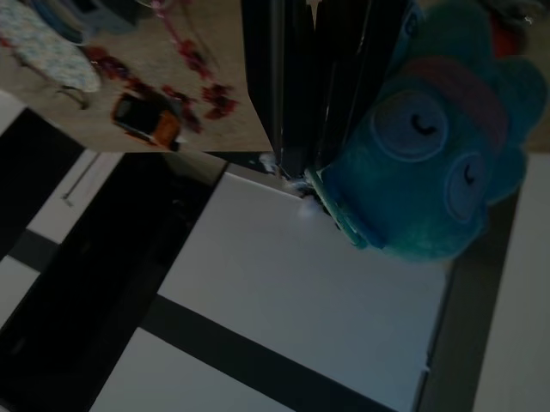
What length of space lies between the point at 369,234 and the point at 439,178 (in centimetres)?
2.8

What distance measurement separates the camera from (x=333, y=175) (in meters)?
0.11

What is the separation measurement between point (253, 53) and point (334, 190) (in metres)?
0.06

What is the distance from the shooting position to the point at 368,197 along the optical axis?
11.0 cm

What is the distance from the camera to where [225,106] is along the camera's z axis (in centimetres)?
48.4

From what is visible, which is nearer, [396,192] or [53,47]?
[396,192]

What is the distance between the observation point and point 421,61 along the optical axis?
11.8 centimetres

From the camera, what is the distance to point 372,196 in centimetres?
11.0

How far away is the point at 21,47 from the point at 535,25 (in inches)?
28.99

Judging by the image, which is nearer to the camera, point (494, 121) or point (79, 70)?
point (494, 121)

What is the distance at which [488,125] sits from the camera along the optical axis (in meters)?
0.12

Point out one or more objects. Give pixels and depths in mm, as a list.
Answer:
- plush [434,168]: 108 mm

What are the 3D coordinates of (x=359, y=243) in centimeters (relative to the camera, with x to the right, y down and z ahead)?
(2.7, 1.1, 11.4)

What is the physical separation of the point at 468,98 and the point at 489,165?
0.082 feet

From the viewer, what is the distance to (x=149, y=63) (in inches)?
19.11

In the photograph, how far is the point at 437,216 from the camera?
0.11 metres

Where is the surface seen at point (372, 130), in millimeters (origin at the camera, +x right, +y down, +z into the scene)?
(29, -24, 105)

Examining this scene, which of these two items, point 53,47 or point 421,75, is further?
point 53,47
